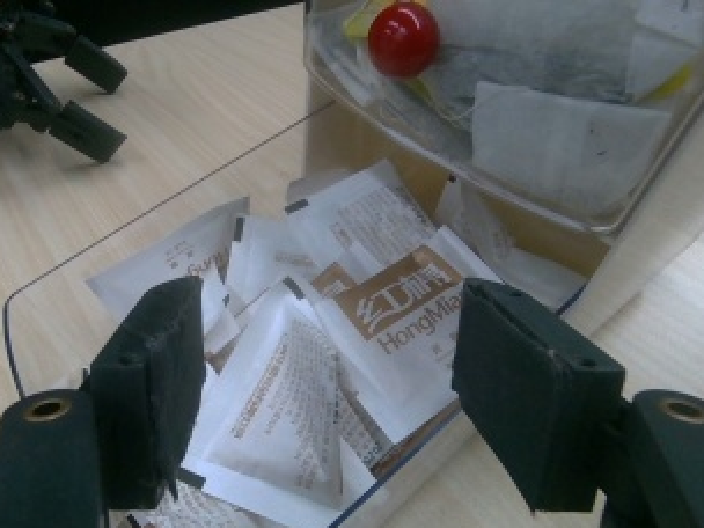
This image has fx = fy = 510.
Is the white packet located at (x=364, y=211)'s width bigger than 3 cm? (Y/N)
Y
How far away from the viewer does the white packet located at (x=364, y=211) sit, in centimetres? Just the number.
19.5
